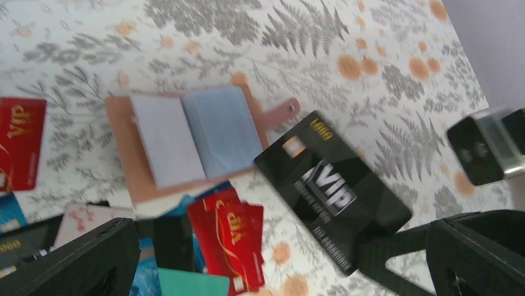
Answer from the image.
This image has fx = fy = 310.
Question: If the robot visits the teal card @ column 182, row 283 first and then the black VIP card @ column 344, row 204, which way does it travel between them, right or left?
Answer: Right

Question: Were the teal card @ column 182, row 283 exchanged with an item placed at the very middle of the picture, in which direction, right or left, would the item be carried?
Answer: Left

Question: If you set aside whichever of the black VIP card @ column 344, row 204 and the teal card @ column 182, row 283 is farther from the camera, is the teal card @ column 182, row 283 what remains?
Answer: No

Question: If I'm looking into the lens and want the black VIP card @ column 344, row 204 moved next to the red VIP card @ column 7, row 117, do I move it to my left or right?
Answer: Right

